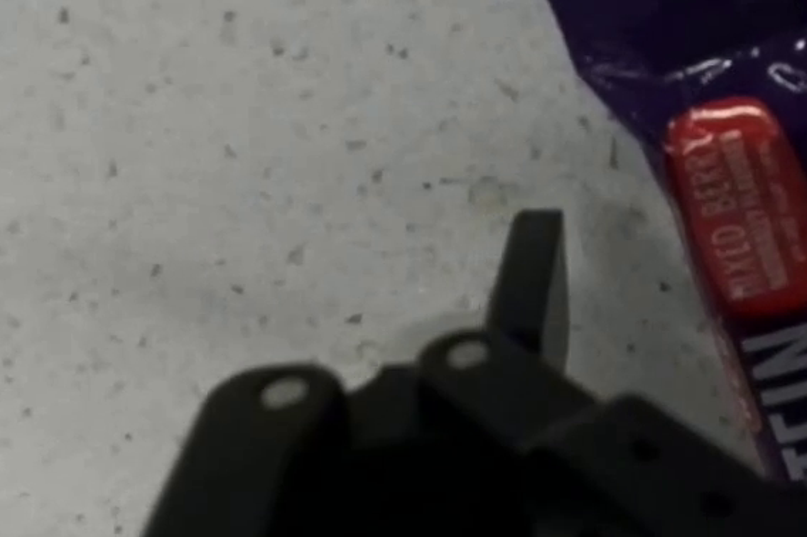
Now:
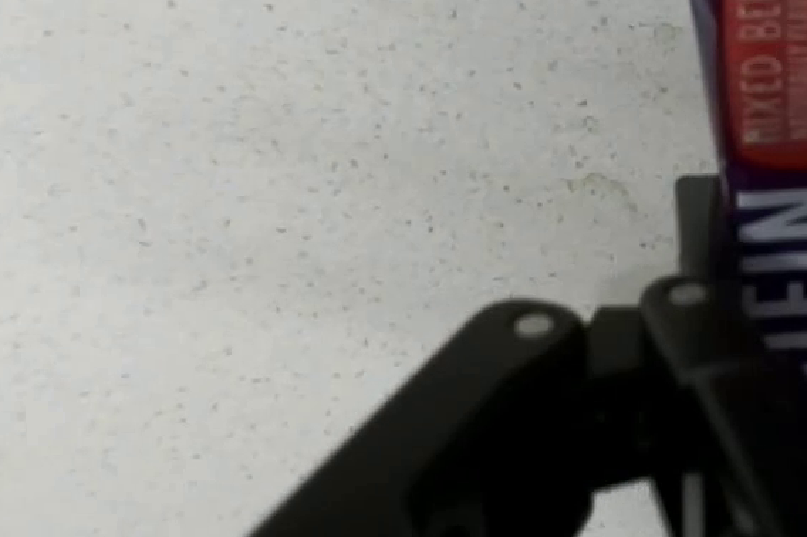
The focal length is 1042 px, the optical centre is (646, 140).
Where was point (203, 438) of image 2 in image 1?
out of view
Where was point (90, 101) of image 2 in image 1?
out of view
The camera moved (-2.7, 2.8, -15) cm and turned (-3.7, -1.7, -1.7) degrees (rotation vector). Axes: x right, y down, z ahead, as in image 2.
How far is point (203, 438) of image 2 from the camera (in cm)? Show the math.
Same point in image 1: out of view, so can't triangulate
Depth ≈ 42.1 cm
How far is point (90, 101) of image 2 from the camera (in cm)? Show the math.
Same point in image 1: out of view, so can't triangulate
Depth ≈ 36.8 cm
